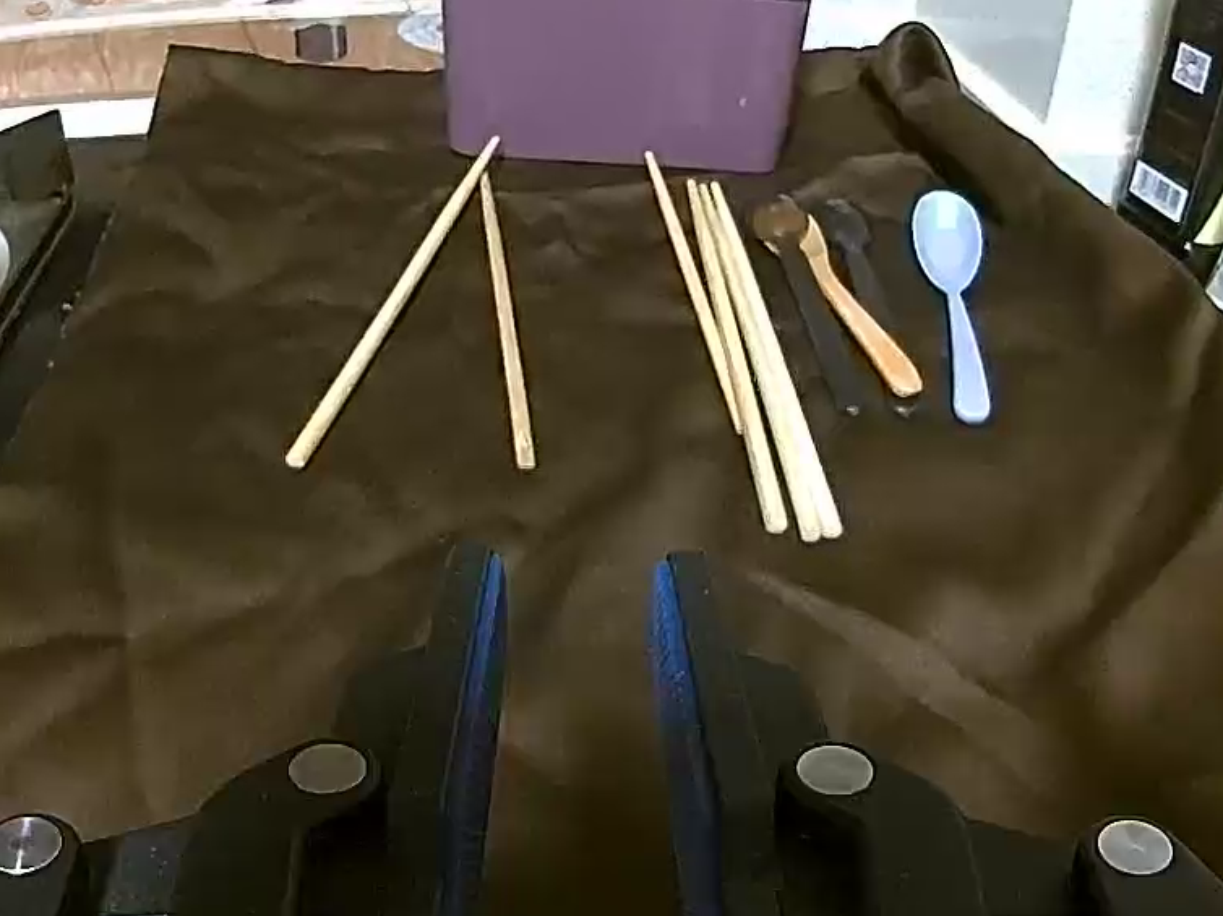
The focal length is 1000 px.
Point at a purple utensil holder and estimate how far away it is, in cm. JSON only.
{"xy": [587, 41], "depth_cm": 48.2}
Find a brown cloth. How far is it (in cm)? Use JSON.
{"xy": [1038, 612], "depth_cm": 27.6}
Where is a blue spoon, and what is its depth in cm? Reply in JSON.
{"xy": [939, 224], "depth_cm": 45.6}
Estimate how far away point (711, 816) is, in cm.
7.6
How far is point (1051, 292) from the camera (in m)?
0.42
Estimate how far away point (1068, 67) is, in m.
0.46
